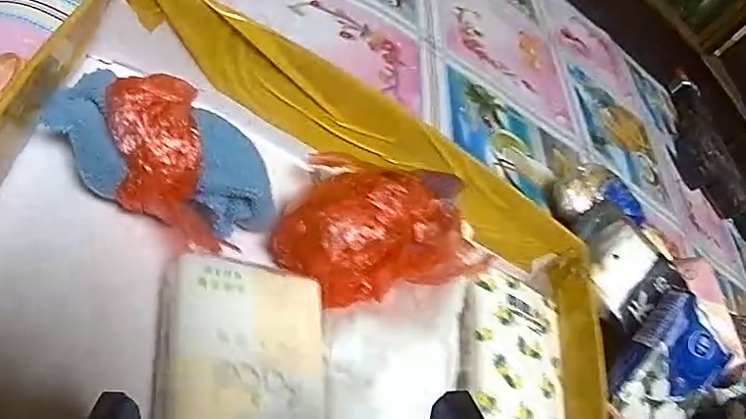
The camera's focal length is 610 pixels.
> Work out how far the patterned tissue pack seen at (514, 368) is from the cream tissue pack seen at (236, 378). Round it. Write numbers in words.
Eleven centimetres.
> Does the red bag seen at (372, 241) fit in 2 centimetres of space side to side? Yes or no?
No.
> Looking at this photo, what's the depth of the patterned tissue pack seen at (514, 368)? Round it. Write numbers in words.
Twenty-one centimetres.
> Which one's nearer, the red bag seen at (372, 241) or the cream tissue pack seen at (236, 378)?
The cream tissue pack.
